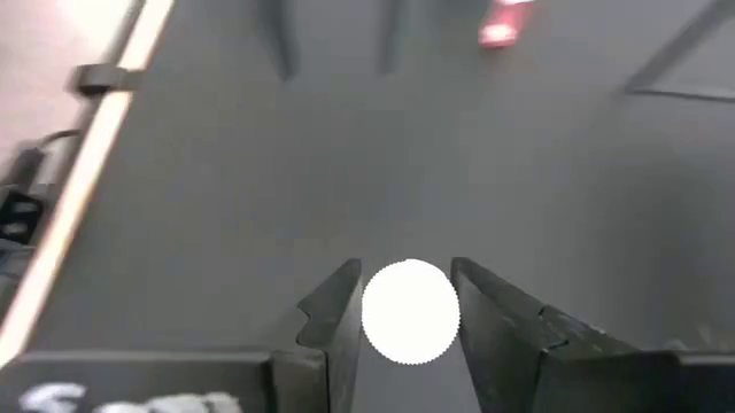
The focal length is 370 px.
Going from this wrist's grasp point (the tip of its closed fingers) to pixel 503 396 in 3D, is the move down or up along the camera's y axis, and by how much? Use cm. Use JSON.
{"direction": "down", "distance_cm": 1.8}

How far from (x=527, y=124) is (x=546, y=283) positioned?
150mm

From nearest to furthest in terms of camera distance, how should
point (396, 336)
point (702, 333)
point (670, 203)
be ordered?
point (396, 336) < point (702, 333) < point (670, 203)

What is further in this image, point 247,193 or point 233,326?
point 247,193

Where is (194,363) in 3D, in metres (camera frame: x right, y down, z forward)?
(-0.016, 0.015, 0.035)

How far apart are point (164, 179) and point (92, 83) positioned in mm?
134

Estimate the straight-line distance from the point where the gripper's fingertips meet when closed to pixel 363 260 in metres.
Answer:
0.196

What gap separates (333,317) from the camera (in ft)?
0.226

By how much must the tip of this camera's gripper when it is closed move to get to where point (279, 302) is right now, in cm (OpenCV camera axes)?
(-8.1, 5.4, 18.2)

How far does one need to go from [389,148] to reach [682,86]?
0.985 ft

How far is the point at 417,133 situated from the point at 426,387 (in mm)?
214

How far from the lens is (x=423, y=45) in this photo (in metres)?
0.383

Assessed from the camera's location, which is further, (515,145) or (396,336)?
(515,145)

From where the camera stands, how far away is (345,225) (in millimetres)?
314

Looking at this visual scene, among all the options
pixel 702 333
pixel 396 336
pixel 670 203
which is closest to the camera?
pixel 396 336

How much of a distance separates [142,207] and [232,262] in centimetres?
9.7

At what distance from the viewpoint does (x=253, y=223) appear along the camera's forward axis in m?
0.315

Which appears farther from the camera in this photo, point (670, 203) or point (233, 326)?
point (670, 203)

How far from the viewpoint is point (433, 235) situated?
31.1 cm

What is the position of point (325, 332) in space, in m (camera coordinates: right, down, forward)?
(-0.007, 0.021, 0.064)

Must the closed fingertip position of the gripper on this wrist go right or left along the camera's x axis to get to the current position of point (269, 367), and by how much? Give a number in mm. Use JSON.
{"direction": "left", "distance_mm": 20}

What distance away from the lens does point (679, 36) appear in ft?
1.274

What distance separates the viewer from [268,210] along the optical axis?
319 millimetres

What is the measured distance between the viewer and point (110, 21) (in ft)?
1.306

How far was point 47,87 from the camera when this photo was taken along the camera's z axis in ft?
1.193

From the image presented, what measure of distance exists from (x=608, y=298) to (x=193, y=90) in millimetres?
413

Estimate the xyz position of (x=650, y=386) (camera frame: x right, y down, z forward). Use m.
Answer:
(0.030, 0.019, 0.039)
